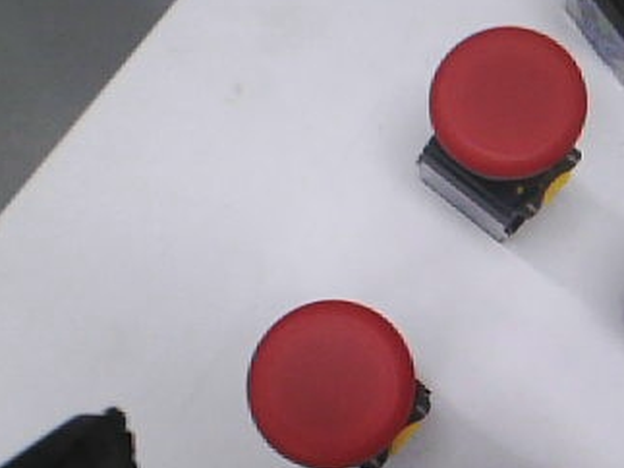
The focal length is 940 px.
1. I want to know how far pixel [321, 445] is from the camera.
roughly 21.2 cm
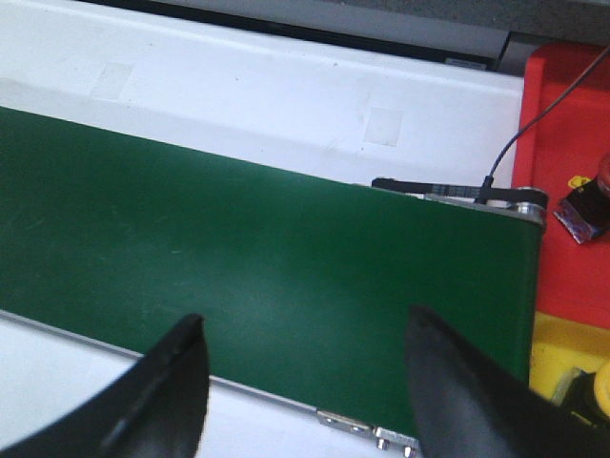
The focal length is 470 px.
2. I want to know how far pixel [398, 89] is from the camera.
roughly 45.0 cm
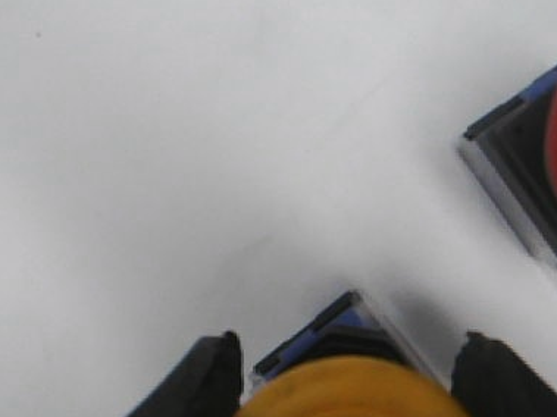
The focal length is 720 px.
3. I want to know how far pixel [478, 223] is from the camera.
roughly 16.6 cm
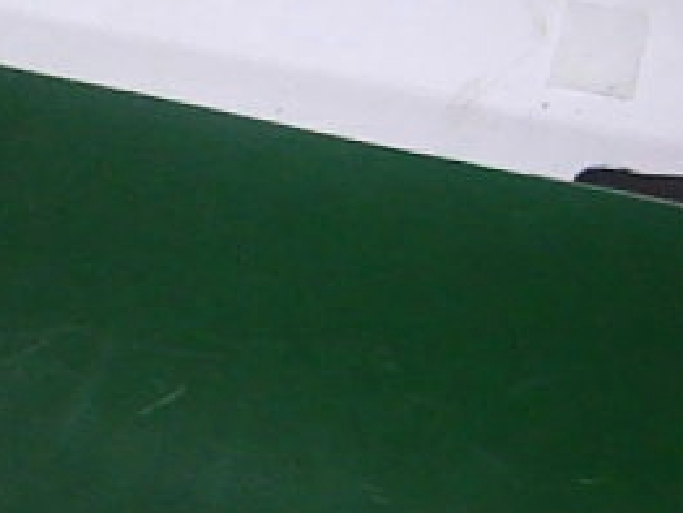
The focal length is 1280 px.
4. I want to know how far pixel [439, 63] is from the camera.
roughly 44.9 cm
